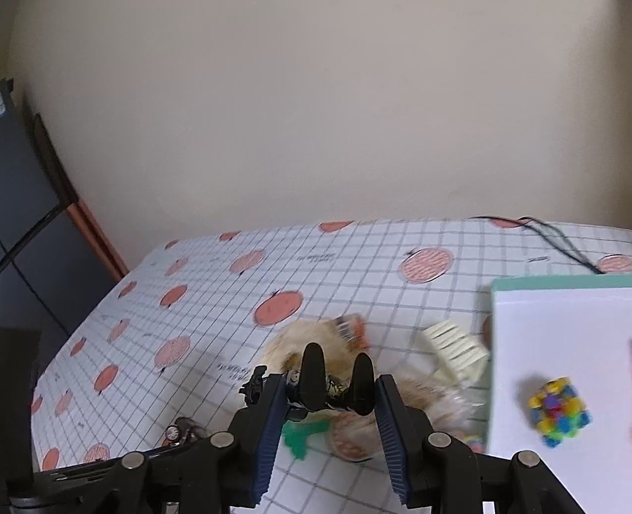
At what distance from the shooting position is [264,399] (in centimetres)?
9.4

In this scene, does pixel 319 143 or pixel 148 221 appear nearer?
pixel 319 143

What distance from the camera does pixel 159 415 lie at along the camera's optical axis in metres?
0.307

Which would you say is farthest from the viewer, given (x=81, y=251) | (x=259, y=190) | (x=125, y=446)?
(x=81, y=251)

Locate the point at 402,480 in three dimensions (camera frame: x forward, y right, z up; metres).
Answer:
(0.062, 0.023, -0.057)

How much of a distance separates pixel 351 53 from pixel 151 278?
26.51 inches

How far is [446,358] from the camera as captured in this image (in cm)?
19.5

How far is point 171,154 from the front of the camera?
0.753 meters

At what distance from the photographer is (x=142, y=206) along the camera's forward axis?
1015 mm

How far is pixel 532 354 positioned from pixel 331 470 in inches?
7.70

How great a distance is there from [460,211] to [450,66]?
24.6cm

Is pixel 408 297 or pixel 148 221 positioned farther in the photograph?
pixel 148 221

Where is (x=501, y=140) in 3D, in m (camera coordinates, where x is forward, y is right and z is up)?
(0.373, 0.273, 0.187)

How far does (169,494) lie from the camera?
55mm

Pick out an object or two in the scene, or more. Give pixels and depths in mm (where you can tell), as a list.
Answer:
- black toy motorbike [326, 389]
- table [371, 270]: 393 mm
- multicoloured block cube [560, 412]: 129 mm
- white tray [584, 290]: 211 mm

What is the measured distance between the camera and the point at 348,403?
0.372ft

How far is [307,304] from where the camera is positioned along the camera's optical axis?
38.1 cm

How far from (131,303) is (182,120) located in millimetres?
463
